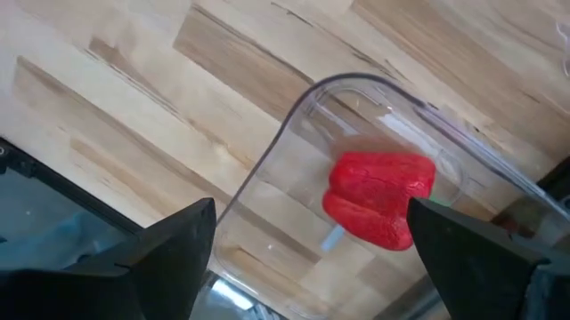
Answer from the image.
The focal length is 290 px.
Question: Point (534, 93) further away than point (106, 66)? Reply YES or NO.
Answer: NO

Question: What's the camera's distance to point (345, 36)? A rough figure will do.
Answer: approximately 0.22 m

Question: Any idea how far point (345, 36) is from point (240, 34)? A rough figure will do.
Answer: approximately 0.08 m

Question: how much behind point (384, 91) is point (184, 164)
A rough figure will do.
Answer: approximately 0.05 m

Question: is point (176, 205) more distant from the lens than point (240, 34)
Reply YES or NO.
Answer: YES

Question: What is the true 3D distance from point (534, 93) to point (106, 66)? A rough figure will do.
Answer: approximately 0.34 m

